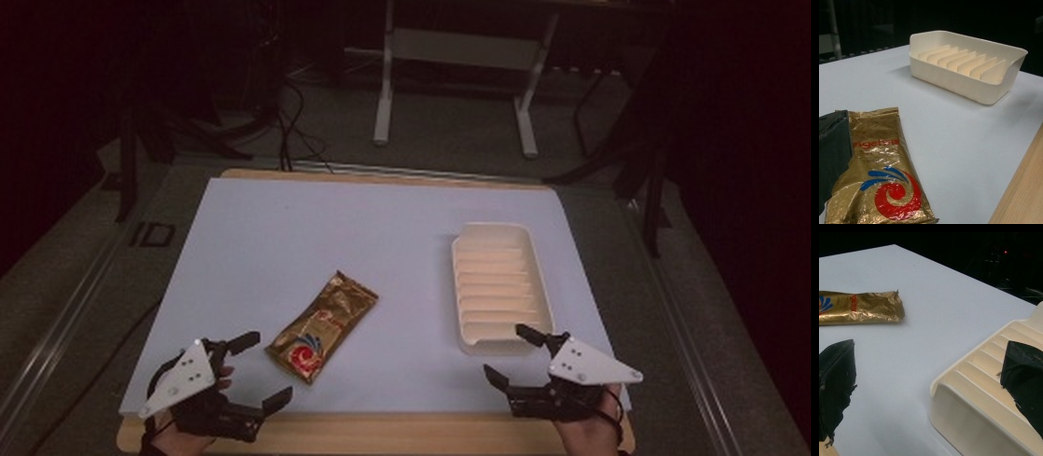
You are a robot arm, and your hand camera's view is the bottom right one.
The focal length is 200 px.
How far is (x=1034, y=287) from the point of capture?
2.013 meters

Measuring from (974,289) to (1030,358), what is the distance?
467 mm

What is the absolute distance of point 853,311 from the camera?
0.337 meters

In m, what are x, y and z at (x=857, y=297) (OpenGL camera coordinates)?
(-0.135, 0.085, -0.361)

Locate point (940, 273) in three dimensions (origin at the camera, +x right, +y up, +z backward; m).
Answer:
(0.026, 0.196, -0.570)

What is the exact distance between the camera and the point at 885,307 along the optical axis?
36.4 centimetres

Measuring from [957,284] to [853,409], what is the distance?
0.408 meters

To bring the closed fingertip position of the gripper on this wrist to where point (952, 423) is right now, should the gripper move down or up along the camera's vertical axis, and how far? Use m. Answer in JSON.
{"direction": "down", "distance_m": 0.066}

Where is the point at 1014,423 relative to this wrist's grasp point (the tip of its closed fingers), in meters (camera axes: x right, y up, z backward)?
(0.078, -0.065, -0.076)

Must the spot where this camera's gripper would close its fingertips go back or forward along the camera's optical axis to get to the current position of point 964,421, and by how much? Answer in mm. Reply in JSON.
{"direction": "forward", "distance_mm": 60}

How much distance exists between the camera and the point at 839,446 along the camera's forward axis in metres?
0.195

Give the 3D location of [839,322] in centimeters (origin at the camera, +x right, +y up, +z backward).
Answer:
(-15.6, 3.6, -32.9)

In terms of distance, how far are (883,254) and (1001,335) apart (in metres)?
0.494

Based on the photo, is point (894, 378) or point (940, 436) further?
point (894, 378)

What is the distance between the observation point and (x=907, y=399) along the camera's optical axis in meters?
0.251

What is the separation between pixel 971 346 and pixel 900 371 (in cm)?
13.3

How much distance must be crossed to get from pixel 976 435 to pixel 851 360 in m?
0.129

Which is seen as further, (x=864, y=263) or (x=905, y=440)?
(x=864, y=263)

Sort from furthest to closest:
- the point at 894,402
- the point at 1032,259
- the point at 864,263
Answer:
the point at 1032,259
the point at 864,263
the point at 894,402

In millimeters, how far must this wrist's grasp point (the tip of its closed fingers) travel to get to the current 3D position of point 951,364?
201

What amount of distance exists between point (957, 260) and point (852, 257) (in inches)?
47.53

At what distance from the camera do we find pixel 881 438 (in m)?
0.209

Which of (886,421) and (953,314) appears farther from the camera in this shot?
(953,314)

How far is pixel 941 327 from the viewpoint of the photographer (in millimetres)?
377

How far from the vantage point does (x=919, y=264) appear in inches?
23.64

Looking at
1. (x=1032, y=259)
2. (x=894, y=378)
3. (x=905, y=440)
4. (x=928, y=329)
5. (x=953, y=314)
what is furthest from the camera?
(x=1032, y=259)

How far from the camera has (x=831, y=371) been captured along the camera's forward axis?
0.069 metres
